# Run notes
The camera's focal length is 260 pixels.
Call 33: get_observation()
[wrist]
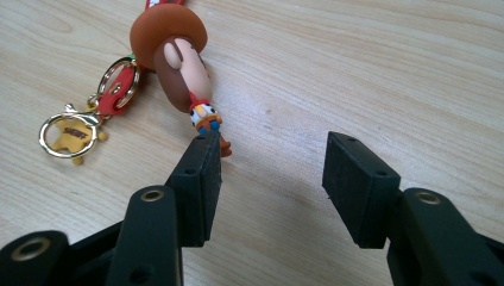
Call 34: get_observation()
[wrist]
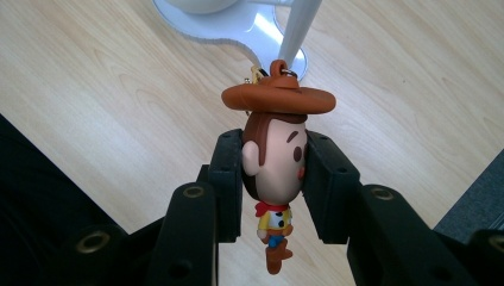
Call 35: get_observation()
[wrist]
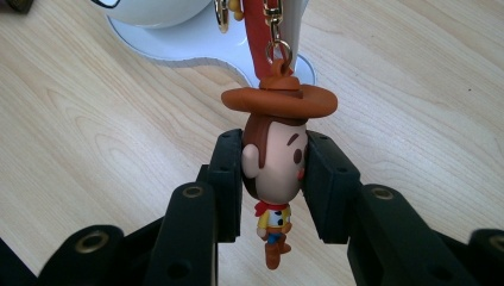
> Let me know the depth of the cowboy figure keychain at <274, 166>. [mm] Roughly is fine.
I'd estimate 88mm.
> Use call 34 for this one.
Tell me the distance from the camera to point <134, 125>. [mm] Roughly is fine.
Roughly 330mm from the viewpoint.
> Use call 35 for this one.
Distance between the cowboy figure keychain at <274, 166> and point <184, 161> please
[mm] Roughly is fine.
~171mm
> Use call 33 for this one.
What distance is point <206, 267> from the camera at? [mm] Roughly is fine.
I'd say 110mm.
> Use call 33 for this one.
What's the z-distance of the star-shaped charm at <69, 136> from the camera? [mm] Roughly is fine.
I'd say 129mm.
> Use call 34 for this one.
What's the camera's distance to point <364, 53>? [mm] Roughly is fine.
Depth: 339mm.
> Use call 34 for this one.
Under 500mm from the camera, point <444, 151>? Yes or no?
Yes.
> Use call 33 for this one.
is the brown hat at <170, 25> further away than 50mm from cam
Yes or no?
Yes.
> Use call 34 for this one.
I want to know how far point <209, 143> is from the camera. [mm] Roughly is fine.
The depth is 331mm.
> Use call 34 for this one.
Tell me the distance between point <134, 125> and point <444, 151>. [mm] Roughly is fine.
I'd say 406mm.
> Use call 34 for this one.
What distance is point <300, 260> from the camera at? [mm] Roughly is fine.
329mm.
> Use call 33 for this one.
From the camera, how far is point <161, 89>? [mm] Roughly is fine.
I'd estimate 143mm.
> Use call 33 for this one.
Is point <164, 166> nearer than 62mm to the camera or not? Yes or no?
No.
